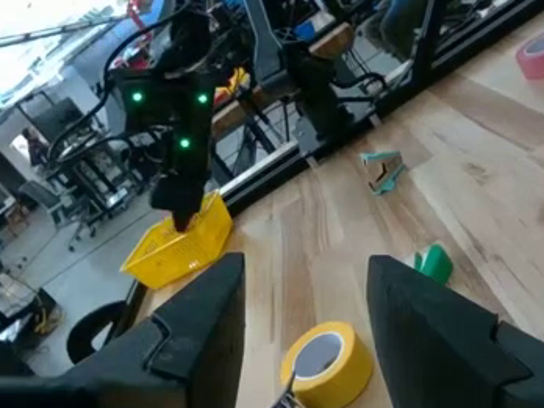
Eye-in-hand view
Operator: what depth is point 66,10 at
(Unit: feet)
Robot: 13.6 feet
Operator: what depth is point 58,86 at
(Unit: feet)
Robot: 14.1 feet
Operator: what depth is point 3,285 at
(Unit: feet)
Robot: 12.8 feet
